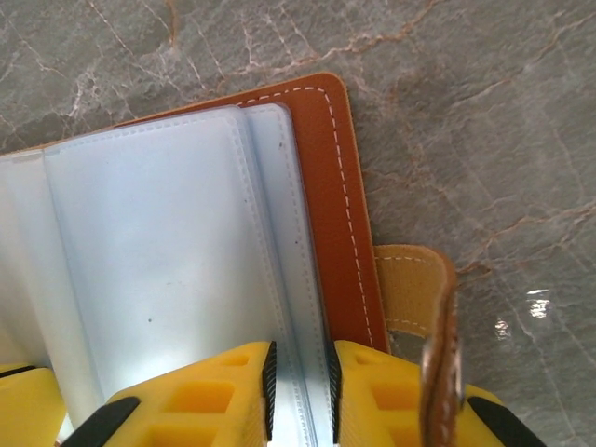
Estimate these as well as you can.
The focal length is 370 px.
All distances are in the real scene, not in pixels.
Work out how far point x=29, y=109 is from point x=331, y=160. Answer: approximately 89 mm
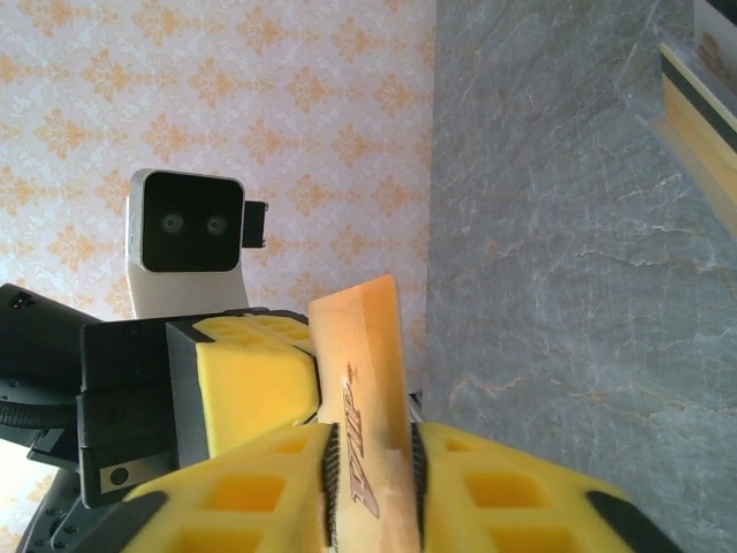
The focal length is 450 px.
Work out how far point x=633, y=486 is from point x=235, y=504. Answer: approximately 296 mm
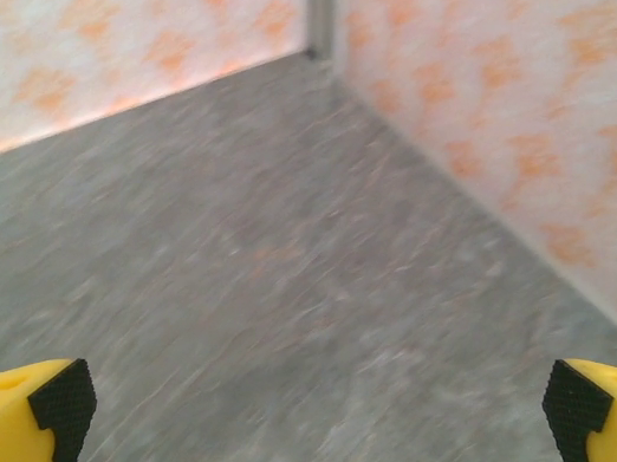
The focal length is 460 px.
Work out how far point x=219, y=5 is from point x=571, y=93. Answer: approximately 394 mm
